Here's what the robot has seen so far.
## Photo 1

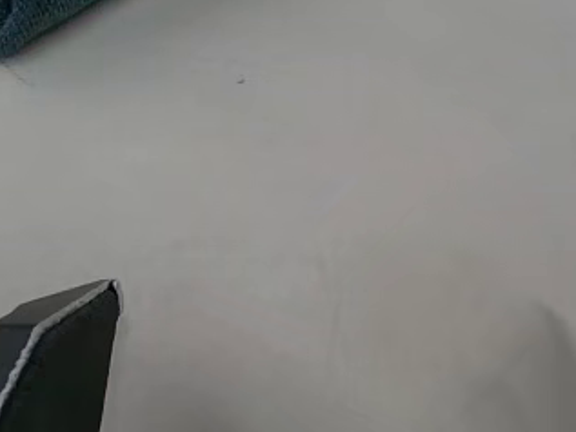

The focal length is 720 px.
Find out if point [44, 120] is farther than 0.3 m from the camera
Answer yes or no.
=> No.
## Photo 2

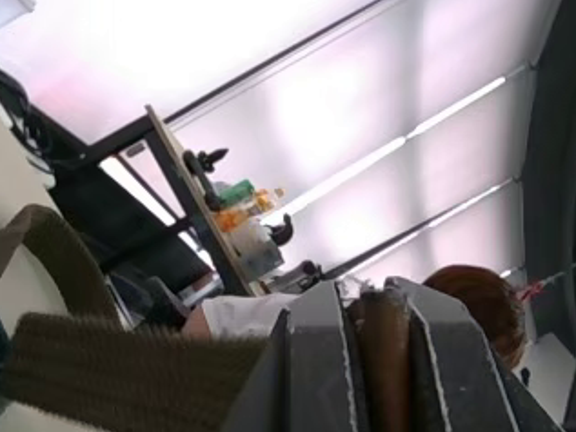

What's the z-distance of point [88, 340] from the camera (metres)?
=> Roughly 0.246 m.
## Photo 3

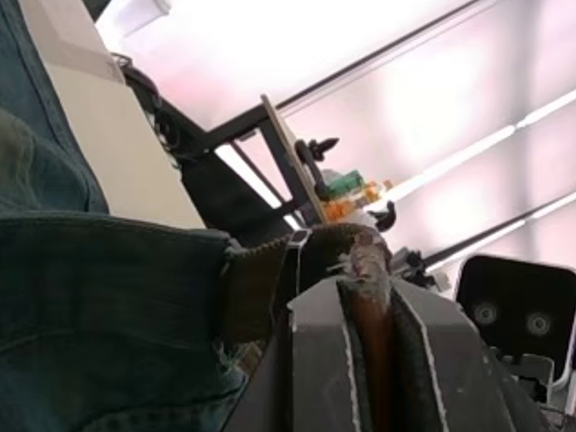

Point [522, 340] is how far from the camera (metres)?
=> Roughly 0.232 m.
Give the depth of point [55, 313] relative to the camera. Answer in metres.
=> Roughly 0.223 m.
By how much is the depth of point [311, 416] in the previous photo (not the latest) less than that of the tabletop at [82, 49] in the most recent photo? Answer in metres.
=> 0.534 m.
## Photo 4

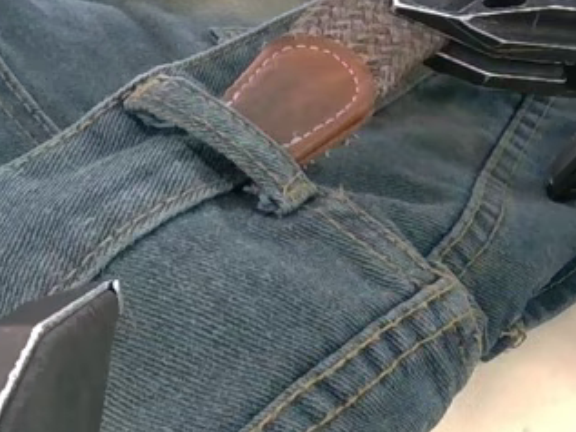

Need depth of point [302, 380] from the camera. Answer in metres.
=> Roughly 0.144 m.
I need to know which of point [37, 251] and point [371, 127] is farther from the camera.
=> Point [371, 127].
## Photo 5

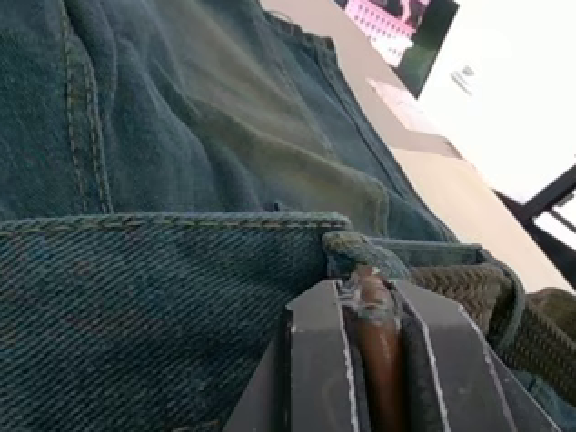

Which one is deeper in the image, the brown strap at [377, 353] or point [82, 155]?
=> Point [82, 155].
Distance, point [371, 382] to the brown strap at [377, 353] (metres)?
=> Roughly 0.004 m.
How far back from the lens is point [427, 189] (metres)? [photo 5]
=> Roughly 0.516 m.
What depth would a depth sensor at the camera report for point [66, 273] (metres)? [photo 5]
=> Roughly 0.110 m.
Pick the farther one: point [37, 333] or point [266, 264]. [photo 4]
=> Point [266, 264].
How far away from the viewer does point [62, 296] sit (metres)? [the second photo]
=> Roughly 0.503 m.
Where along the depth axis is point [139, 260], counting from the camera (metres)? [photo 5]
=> Roughly 0.114 m.
